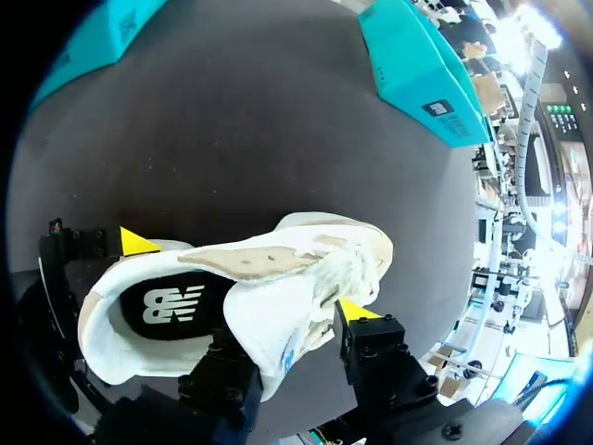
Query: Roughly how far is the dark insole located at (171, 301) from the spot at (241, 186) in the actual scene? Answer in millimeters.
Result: 122
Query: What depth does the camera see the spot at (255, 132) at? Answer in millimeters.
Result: 179
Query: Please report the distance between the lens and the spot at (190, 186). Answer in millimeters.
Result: 153
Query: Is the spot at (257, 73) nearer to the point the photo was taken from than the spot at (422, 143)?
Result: Yes
